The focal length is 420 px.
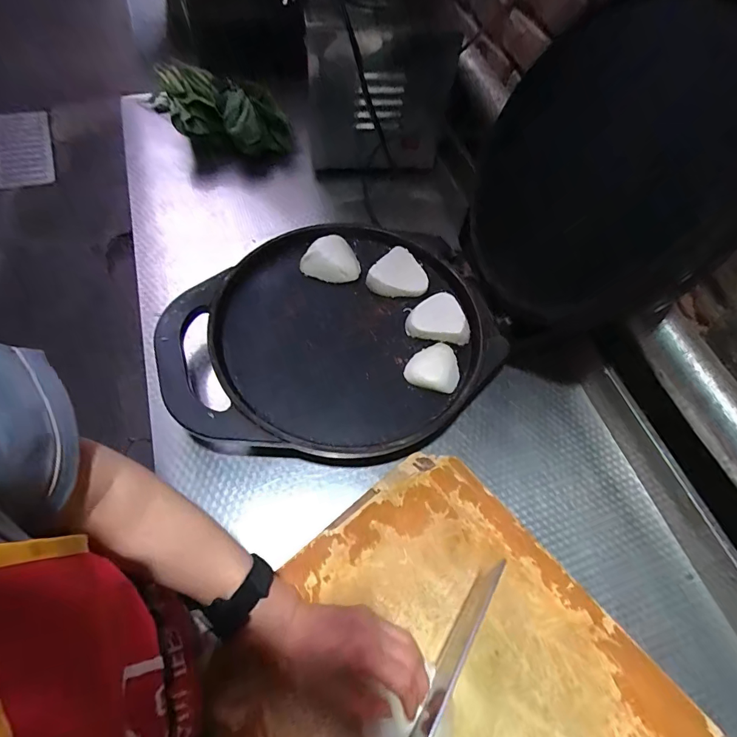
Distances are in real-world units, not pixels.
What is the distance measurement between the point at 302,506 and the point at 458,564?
0.193 m

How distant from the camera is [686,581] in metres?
0.512

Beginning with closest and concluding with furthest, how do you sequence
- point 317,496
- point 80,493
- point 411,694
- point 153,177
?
point 80,493, point 411,694, point 317,496, point 153,177

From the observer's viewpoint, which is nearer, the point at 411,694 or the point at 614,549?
the point at 411,694

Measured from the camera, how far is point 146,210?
0.730 meters

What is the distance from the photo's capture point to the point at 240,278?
59.6 centimetres

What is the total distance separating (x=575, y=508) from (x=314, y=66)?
0.866 metres

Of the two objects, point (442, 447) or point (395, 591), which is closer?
point (395, 591)

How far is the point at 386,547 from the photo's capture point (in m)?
0.492

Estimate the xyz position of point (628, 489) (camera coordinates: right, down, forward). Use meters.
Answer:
(0.344, 0.160, 0.562)

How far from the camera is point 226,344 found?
1.798ft

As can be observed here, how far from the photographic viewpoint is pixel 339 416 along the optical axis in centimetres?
51.5

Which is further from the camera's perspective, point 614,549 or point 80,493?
point 614,549

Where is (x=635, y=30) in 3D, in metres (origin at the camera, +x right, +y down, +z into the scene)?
(0.292, -0.370, 0.465)

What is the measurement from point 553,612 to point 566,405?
0.887 ft

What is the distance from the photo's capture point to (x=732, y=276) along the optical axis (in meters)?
0.489

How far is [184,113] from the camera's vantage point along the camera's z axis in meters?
0.741

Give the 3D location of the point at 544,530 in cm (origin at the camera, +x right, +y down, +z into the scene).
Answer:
(22.0, 20.2, 52.9)

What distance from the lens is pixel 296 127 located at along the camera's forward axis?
797 mm

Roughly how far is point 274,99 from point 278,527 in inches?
28.01

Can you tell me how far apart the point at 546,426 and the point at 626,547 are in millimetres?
172

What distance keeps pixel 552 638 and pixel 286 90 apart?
91.0 cm

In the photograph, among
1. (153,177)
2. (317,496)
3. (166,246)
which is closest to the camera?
(317,496)
